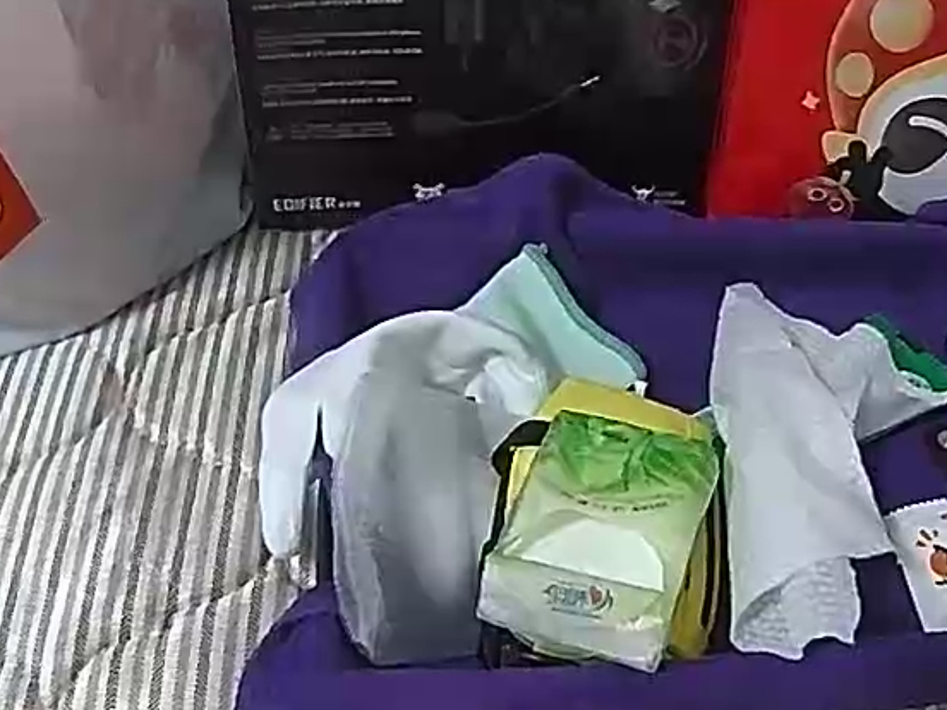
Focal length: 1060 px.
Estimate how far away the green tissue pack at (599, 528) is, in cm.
30.4
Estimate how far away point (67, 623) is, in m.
0.346
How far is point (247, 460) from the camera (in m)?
0.394
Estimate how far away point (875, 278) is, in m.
0.442
